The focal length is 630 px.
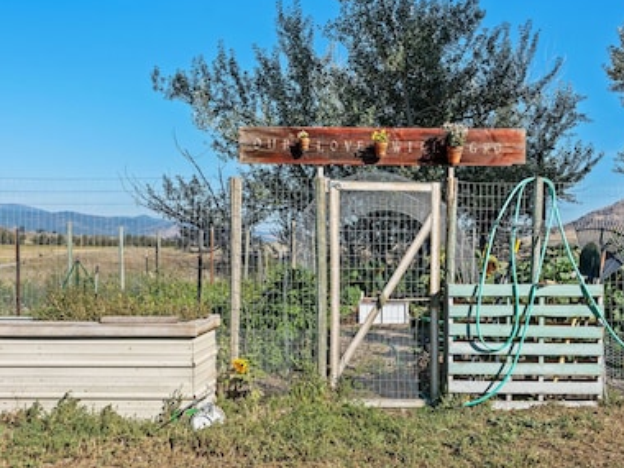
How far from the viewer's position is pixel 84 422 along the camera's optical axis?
4.64m

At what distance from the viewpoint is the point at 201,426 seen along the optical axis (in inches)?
181

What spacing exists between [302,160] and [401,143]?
0.91 meters

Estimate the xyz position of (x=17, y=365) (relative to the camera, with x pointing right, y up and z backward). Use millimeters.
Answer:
(-2175, -980, -4960)

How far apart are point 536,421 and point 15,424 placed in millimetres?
3826

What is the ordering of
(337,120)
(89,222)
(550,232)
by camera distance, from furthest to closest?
(337,120) → (89,222) → (550,232)

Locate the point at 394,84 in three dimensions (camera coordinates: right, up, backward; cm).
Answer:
(155, 277, -1162)

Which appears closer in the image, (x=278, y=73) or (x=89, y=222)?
(x=89, y=222)

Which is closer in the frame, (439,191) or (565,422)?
(565,422)

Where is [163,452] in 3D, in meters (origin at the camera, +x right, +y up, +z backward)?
(-0.96, -1.43, -4.25)

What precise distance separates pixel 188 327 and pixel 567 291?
305 centimetres

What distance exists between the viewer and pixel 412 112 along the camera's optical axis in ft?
38.4

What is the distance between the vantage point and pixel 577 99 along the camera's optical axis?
12909 mm

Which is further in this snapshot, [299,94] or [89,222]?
[299,94]

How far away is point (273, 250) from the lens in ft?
19.0

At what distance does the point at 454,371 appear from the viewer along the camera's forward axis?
16.6 feet

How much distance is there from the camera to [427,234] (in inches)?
215

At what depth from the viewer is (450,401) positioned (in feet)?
16.5

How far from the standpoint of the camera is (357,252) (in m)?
5.87

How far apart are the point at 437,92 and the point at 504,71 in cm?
165

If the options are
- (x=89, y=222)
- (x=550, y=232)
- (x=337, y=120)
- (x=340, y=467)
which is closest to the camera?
(x=340, y=467)

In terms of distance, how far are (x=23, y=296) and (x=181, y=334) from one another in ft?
19.0

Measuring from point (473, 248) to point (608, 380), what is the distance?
1752 millimetres
